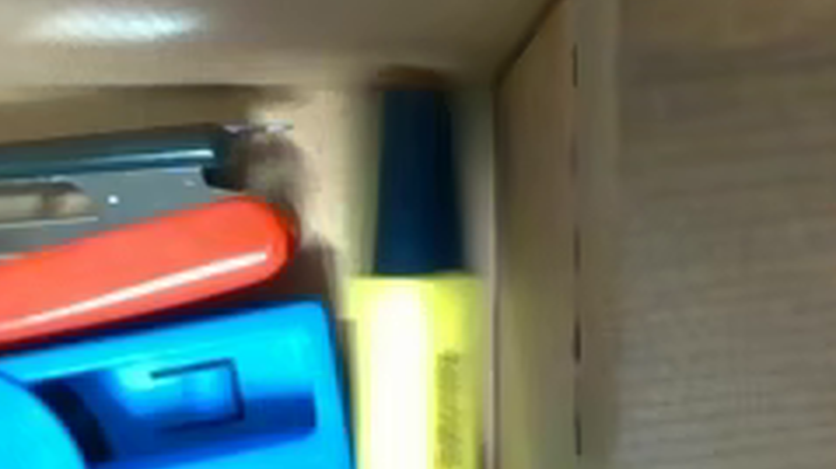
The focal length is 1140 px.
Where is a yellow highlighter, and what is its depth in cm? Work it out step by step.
Position in the image: (421, 316)
Endpoints: (356, 424), (475, 422)
Apparent size = sqrt((475 - 356)**2 + (424 - 422)**2) = 119 px
Actual size ~ 2.1 cm
Depth = focal length * actual size / apparent size = 1140 * 2.1 / 119 = 20.1 cm
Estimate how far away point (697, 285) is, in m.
0.22
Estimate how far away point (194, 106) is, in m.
0.23
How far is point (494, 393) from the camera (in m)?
0.21
